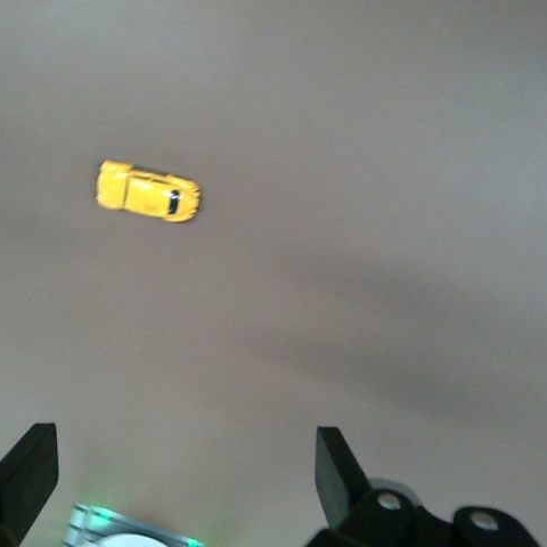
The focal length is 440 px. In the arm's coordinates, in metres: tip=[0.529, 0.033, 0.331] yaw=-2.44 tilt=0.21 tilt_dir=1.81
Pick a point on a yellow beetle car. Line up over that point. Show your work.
Yellow beetle car: pixel (147, 192)
Going straight down, the gripper lands at: (235, 238)
Offset right in the image ≈ -0.084 m
Offset up in the image ≈ 0.054 m
Image right, in the arm's axes = (cos(yaw), sin(yaw)) = (cos(-2.44), sin(-2.44)) = (-0.764, -0.645)
Image up, in the arm's axes = (-sin(yaw), cos(yaw)) = (0.645, -0.764)
Move = offset right * image right + offset up * image up = -0.084 * (-0.764, -0.645) + 0.054 * (0.645, -0.764) = (0.099, 0.013) m
Goal = tip + move = (0.529, 0.033) + (0.099, 0.013) = (0.628, 0.046) m
Length of the move = sqrt(0.099^2 + 0.013^2) = 0.100 m
Lined up before moving (within 0.02 m)? 0.100 >= 0.02, so no
